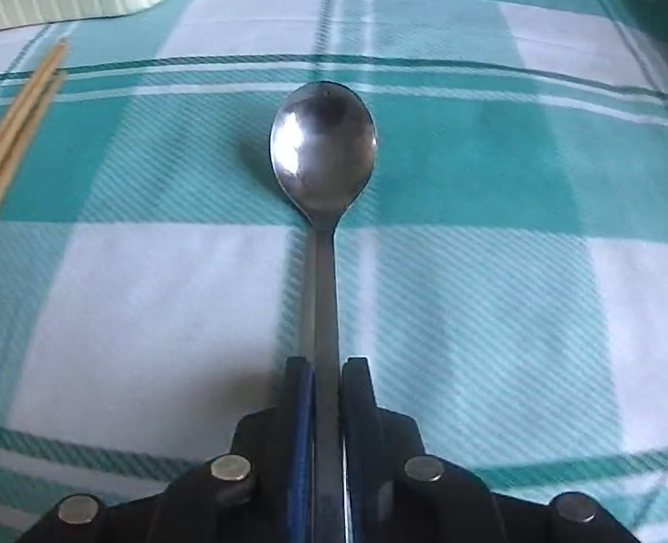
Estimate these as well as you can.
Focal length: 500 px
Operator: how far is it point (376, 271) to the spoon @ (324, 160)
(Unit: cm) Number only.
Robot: 4.0
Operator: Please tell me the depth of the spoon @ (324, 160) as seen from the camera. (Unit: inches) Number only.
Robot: 6.2
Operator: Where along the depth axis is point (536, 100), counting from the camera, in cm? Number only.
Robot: 19.7
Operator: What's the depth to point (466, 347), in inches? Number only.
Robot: 5.3
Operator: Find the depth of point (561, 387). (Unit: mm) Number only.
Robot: 129
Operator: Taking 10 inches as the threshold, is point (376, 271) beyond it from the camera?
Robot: No
